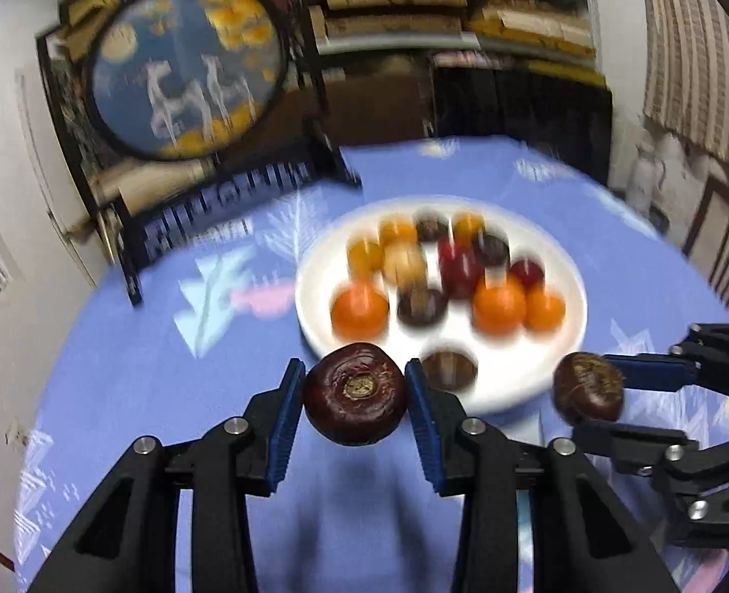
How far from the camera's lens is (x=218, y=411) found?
8.42 inches

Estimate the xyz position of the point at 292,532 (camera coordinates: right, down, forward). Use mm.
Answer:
(-42, 144, 146)

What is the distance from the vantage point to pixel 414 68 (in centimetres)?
99.0

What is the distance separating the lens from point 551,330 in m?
0.22

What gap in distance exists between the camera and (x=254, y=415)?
8.6 centimetres

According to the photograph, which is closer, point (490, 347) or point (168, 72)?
point (490, 347)

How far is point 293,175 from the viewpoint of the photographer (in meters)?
0.48

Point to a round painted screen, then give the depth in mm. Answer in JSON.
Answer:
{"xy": [186, 70], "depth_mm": 281}

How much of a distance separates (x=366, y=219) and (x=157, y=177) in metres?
1.12

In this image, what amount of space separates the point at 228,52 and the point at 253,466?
1.561 feet

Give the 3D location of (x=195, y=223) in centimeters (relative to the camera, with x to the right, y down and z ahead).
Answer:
(-25.5, -10.9, 41.1)

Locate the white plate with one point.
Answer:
(520, 378)

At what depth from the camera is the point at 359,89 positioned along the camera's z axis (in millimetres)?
969

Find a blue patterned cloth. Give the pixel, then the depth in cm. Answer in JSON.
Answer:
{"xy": [121, 373], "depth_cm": 24.3}

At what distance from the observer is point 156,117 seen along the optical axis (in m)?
0.29

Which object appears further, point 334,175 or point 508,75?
point 508,75

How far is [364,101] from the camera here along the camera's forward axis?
1.00 metres

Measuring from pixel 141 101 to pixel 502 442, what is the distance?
1.570ft

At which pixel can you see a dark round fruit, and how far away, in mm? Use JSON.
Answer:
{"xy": [356, 393], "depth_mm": 110}

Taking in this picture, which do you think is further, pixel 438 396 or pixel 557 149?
pixel 557 149
